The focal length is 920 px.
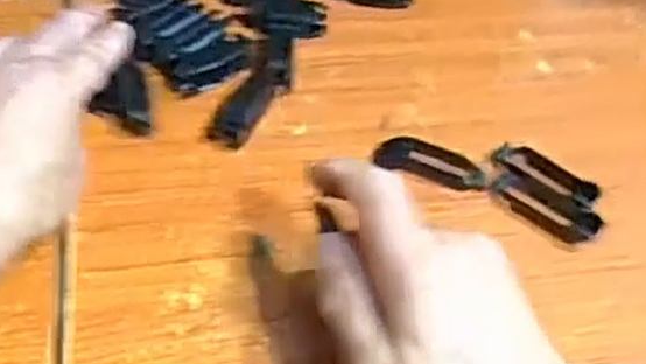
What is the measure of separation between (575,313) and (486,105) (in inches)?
5.64

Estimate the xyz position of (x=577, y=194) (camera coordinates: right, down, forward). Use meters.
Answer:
(0.126, 0.006, 0.456)

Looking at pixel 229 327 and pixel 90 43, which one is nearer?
pixel 229 327

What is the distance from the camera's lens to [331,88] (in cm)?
50.3

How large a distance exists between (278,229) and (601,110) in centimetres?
20.5

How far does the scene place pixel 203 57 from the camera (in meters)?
0.497

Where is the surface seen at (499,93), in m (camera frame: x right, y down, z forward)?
(0.100, -0.050, 0.518)

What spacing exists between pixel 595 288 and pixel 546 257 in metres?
0.027

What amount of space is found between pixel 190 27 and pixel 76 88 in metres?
0.110

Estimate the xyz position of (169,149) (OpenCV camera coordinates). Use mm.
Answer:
(-76, -16, 457)

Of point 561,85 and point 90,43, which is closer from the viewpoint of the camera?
point 90,43

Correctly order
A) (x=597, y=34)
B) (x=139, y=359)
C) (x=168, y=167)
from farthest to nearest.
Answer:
1. (x=597, y=34)
2. (x=168, y=167)
3. (x=139, y=359)

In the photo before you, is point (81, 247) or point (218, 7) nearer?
point (81, 247)

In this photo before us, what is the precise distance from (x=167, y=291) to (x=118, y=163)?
0.246 ft

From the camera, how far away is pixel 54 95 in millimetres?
404

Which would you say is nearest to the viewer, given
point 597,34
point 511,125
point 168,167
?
point 168,167

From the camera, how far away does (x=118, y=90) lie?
476 mm

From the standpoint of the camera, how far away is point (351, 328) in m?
0.344

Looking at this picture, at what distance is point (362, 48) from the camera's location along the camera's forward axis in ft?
1.720

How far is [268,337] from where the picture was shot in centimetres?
40.2

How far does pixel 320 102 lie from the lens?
1.626 ft

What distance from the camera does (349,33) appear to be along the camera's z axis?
531 millimetres

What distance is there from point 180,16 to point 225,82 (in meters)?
0.053
